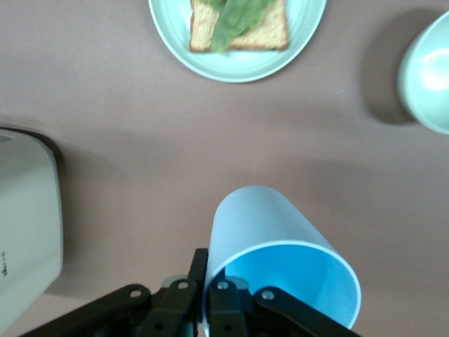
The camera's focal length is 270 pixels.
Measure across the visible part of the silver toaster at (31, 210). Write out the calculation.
Physical size ≈ 23.0 cm
Opposite edges: (31, 136), (31, 304)
Apparent size = 304 - 136 = 168 px
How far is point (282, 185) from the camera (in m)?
0.389
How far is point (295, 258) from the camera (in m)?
0.187
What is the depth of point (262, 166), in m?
0.382
